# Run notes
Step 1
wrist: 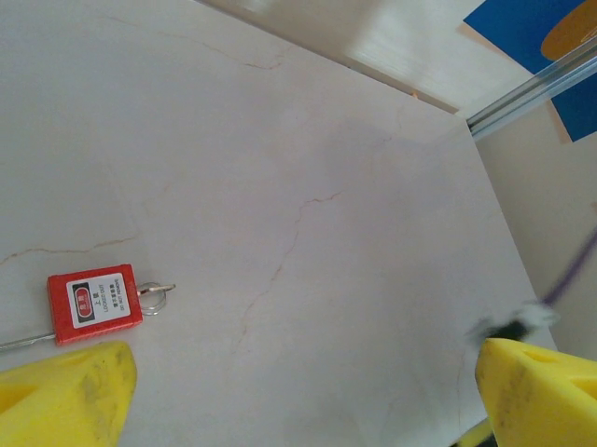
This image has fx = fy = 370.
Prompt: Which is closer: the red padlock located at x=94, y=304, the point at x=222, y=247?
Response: the red padlock located at x=94, y=304

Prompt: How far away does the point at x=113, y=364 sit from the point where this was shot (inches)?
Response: 3.4 in

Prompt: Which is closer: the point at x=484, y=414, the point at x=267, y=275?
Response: the point at x=267, y=275

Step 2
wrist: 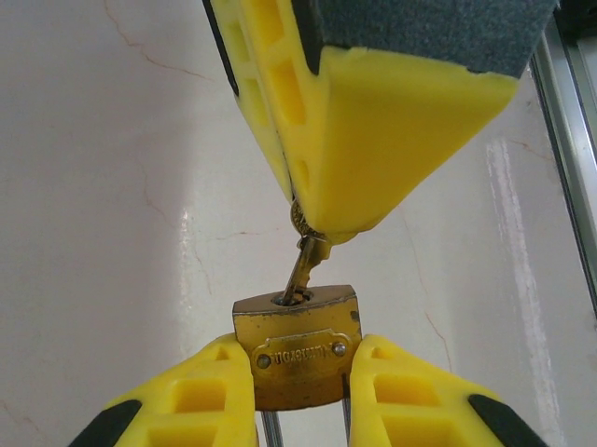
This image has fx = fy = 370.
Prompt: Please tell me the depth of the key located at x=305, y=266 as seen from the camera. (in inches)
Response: 3.3 in

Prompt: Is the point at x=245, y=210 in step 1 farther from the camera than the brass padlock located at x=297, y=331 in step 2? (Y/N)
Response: Y

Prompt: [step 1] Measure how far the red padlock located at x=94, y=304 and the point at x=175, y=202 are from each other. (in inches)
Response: 4.0 in

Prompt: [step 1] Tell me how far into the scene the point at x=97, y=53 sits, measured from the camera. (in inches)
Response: 11.8 in

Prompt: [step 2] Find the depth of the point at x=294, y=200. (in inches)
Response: 3.1 in

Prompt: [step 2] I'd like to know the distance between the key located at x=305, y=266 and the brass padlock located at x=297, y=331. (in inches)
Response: 0.6 in

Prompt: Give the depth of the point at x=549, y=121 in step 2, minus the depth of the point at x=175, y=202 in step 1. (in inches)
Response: -2.8 in

